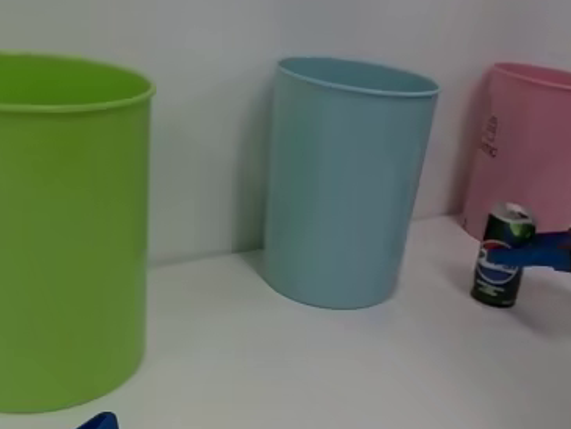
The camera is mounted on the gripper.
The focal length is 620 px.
the light blue bin at (344, 160) real-world length: 24.6 centimetres
the light blue bin at (344, 160)_width: 13.2 centimetres
the can depth estimate: 57.2 centimetres
the light blue bin at (344, 160) z-depth: 50.6 centimetres
